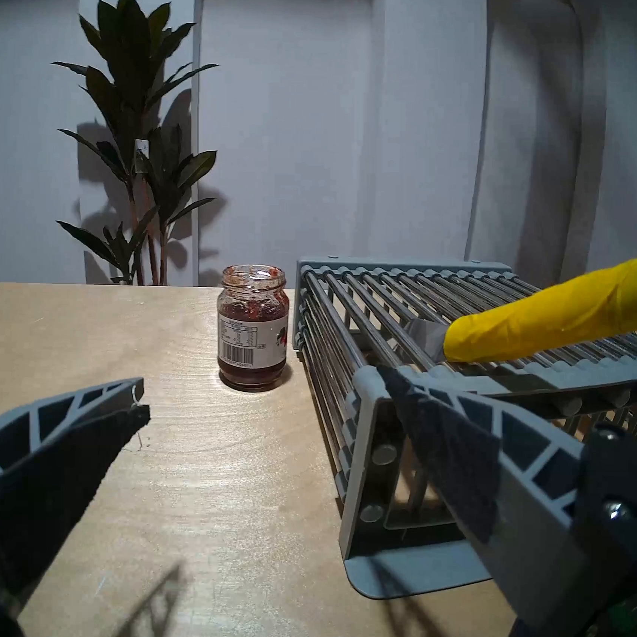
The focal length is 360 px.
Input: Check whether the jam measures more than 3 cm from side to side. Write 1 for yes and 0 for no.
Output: 1
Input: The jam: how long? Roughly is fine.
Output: 10 cm
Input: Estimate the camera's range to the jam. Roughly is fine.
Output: 28 cm
